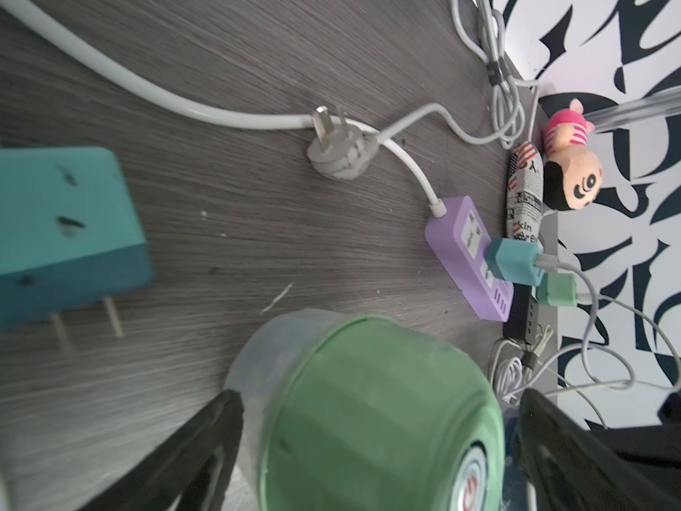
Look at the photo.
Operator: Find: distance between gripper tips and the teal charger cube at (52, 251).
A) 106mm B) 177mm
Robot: A
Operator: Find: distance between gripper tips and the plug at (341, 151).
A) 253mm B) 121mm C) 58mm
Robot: B
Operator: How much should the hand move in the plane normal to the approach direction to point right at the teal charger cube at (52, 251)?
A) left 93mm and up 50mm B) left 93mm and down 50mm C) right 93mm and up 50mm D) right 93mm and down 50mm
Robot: A
